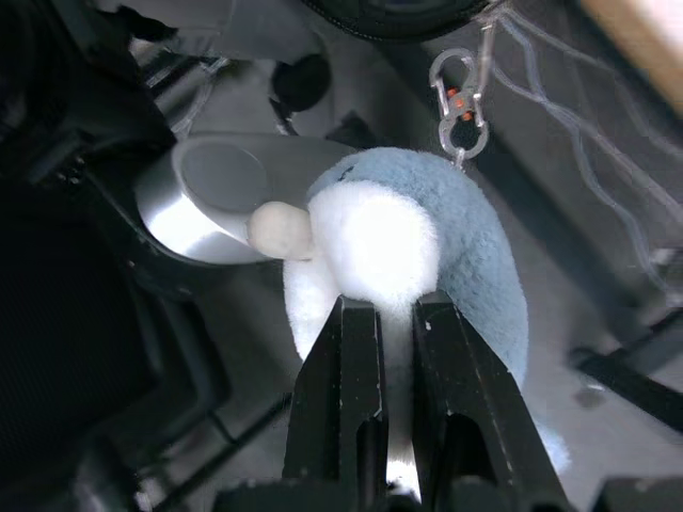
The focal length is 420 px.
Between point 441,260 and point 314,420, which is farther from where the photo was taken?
point 441,260

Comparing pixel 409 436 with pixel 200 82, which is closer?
pixel 409 436

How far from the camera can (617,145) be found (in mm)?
762

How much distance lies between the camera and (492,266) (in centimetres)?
10.3

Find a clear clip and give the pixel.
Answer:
(461, 91)

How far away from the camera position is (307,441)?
0.061m

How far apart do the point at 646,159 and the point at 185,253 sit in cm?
83.8

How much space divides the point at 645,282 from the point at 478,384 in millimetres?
901

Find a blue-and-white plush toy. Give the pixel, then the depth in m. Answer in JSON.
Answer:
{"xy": [427, 223], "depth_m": 0.090}

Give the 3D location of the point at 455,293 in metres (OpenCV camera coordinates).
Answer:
(0.028, 0.009, 0.100)

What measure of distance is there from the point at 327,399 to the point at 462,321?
3.0 cm

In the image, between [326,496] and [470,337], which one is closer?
[326,496]

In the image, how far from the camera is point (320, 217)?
0.322 ft

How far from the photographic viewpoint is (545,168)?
0.794 metres

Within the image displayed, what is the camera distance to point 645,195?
76.0 cm

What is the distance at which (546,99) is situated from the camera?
30.88 inches

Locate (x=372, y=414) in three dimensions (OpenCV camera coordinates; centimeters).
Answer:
(0.5, 2.3, 6.2)

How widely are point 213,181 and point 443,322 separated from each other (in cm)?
20.4

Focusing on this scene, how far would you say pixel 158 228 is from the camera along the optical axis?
0.248m
